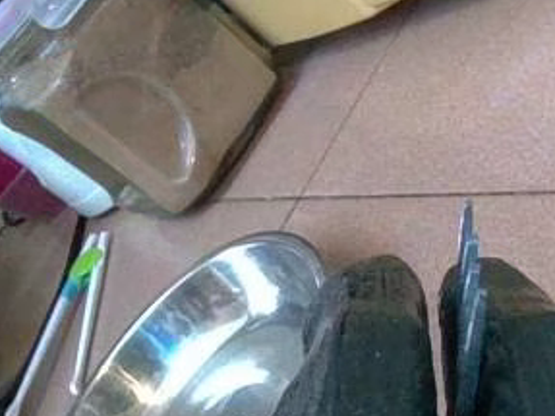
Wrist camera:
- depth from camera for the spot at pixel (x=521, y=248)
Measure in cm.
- It's 23.5 cm away.
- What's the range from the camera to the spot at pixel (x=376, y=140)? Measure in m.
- Estimated at 0.341 m.
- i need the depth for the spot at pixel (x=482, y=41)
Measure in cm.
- 32.2 cm.
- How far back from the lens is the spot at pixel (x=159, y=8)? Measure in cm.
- Roughly 40.7 cm from the viewpoint.
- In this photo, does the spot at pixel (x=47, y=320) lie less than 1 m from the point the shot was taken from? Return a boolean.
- True
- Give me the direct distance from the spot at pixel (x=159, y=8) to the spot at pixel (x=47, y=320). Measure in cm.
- My estimate is 21.7 cm.
